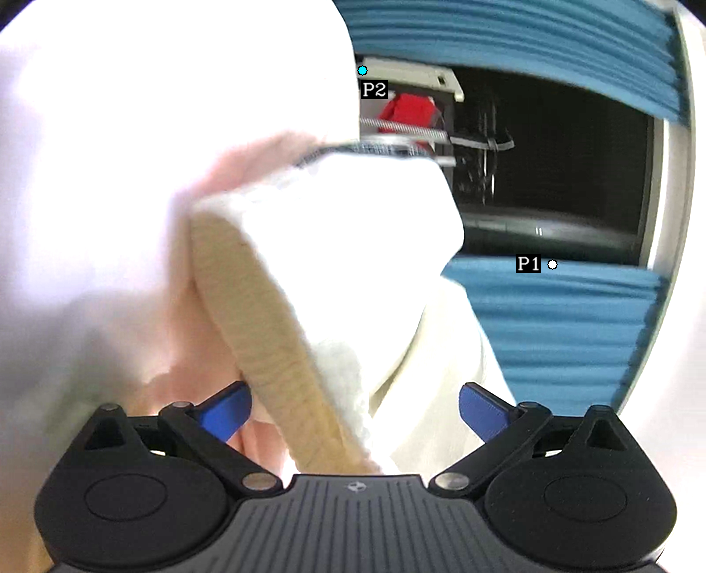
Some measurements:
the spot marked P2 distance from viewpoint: 1.0 meters
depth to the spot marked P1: 1.5 meters
